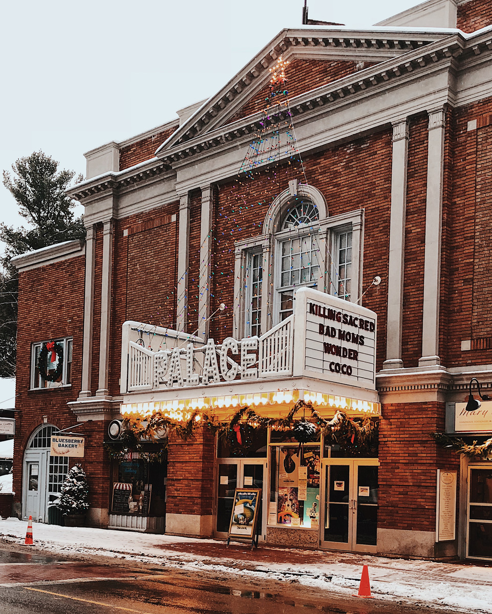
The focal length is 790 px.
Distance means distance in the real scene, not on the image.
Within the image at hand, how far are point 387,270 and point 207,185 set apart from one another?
672 centimetres

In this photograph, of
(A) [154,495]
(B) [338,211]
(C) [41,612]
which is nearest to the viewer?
(C) [41,612]

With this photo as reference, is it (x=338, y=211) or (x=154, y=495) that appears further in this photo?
(x=154, y=495)

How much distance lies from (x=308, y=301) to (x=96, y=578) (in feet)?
20.4

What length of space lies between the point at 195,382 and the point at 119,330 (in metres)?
7.80

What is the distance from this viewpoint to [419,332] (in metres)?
16.9

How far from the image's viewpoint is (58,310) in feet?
89.3

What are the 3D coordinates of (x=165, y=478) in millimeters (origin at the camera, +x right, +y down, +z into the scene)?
(-2307, 4898, 22500)

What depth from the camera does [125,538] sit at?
20266 millimetres

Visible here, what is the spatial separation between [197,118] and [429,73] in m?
7.31

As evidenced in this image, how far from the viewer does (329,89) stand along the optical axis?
1886cm

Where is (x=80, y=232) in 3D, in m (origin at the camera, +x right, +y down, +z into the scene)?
(-9.76, -4.38, 46.41)

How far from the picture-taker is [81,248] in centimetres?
2661

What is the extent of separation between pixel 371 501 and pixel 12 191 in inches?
1420

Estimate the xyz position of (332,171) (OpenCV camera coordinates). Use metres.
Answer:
(2.10, -3.30, 19.23)

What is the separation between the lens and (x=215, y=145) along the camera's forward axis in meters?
21.8

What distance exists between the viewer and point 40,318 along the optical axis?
28.0 m

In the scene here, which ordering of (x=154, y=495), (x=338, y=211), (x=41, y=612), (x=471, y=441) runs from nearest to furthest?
(x=41, y=612), (x=471, y=441), (x=338, y=211), (x=154, y=495)

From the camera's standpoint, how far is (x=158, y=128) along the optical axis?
971 inches

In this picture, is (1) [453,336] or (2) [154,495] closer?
(1) [453,336]

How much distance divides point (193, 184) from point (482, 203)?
29.4ft

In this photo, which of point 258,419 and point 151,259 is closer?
point 258,419

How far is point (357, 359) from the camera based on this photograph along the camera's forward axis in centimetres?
1642
